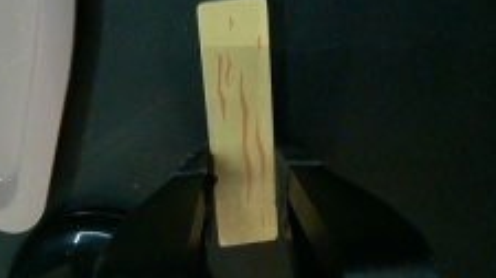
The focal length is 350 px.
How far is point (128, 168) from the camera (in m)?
0.145
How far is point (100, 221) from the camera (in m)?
0.148
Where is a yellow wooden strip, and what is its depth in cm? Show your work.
Location: (243, 115)
Opposite edges: (209, 123), (272, 117)
Size in pixels = sqrt((272 - 209)^2 + (123 - 117)^2) = 63 px
Actual size ≈ 2.3 cm
Distance from the camera = focal length * actual size / size in pixels = 350 * 2.3 / 63 = 12.8 cm
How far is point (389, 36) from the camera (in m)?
0.118
